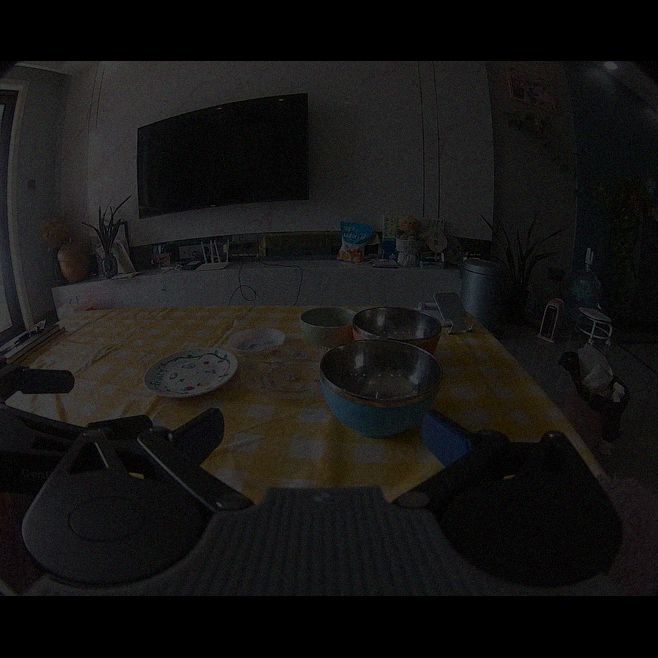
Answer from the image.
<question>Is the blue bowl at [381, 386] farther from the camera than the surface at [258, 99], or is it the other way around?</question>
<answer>The surface at [258, 99].</answer>
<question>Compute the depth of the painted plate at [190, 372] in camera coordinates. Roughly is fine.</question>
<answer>0.41 m.</answer>
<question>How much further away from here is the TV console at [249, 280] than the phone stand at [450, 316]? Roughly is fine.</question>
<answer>1.10 m.</answer>
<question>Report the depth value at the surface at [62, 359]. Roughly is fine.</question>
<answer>0.45 m.</answer>
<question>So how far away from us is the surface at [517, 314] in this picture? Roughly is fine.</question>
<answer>1.62 m.</answer>
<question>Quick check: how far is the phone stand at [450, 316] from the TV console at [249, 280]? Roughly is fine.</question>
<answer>1.31 m.</answer>
